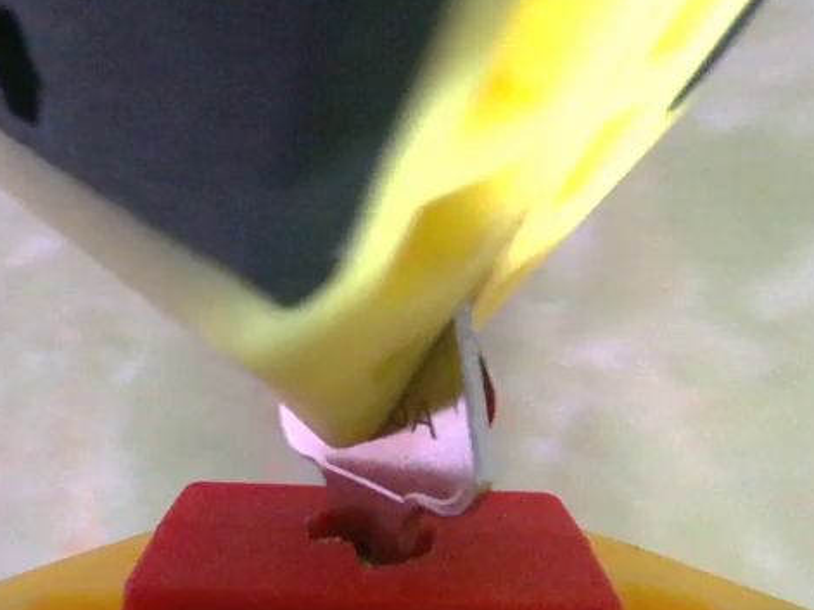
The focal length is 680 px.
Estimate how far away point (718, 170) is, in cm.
17.9
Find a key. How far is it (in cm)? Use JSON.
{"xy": [426, 465], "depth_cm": 6.3}
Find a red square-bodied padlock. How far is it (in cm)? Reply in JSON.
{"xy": [234, 591], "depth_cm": 5.1}
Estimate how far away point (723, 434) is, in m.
0.162
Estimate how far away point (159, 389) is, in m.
0.259
